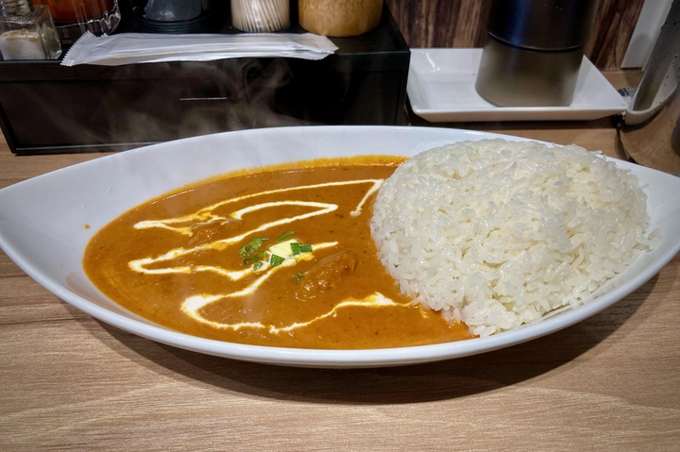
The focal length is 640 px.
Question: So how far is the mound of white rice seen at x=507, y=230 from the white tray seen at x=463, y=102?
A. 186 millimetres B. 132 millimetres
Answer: A

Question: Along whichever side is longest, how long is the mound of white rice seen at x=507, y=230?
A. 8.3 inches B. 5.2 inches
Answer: B

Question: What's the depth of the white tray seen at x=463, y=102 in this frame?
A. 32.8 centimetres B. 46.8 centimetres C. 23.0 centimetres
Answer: B

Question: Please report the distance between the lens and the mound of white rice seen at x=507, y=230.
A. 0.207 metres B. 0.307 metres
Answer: B

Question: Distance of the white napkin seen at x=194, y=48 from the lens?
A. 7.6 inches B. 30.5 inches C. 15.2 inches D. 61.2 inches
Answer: C

